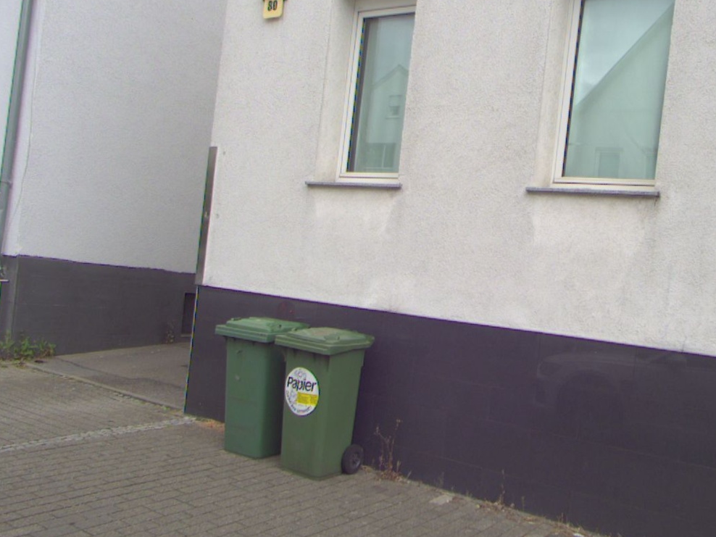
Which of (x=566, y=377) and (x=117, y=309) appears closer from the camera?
(x=566, y=377)

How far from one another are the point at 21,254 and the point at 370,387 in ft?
15.8

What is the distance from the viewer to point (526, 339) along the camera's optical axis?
14.3 ft

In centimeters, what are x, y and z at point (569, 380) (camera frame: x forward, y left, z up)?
(418, -128, -65)

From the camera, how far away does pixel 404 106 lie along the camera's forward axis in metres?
4.95

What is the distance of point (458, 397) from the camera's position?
15.1 feet

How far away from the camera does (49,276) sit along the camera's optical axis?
8.34 metres

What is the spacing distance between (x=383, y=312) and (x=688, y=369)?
83.2 inches

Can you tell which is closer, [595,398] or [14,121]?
[595,398]

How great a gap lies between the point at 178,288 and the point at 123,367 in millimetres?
1684

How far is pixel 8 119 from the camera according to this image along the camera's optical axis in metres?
8.09

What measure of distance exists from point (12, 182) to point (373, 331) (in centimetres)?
501

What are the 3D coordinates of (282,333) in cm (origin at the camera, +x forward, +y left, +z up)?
(504, 50, -43)

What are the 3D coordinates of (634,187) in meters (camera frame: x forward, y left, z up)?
(4.29, -1.72, 0.49)

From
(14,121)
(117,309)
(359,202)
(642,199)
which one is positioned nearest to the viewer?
(642,199)

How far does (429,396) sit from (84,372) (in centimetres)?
449

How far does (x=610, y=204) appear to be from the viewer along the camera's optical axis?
4131 millimetres

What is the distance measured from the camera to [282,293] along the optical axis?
5.64 metres

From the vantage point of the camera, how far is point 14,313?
8.06 metres

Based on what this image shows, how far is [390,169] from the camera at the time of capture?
214 inches

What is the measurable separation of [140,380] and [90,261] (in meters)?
1.84

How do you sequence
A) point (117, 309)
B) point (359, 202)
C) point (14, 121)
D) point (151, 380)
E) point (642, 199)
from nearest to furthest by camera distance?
point (642, 199), point (359, 202), point (151, 380), point (14, 121), point (117, 309)

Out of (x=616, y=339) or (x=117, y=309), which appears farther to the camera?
(x=117, y=309)
